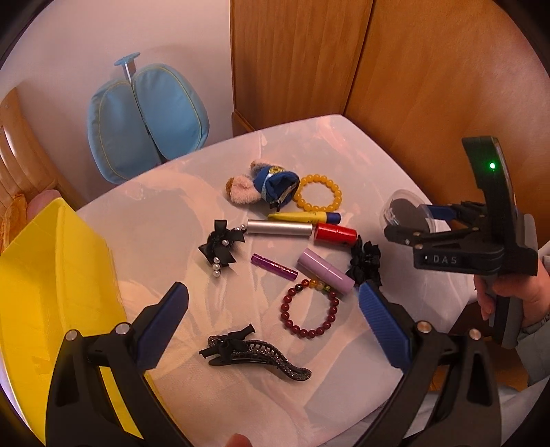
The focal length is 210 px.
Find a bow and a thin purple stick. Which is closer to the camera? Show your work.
Bow: pixel (254, 354), depth ≈ 18.0 cm
Thin purple stick: pixel (273, 266), depth ≈ 25.2 cm
Compare the depths: 18.0 < 25.2
Answer: bow
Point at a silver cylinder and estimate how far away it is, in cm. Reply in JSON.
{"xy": [280, 228], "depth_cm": 27.1}
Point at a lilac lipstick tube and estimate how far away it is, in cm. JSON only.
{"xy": [325, 271], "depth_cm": 23.9}
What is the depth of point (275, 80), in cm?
62.0
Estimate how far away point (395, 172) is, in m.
0.360
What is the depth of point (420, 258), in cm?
13.9
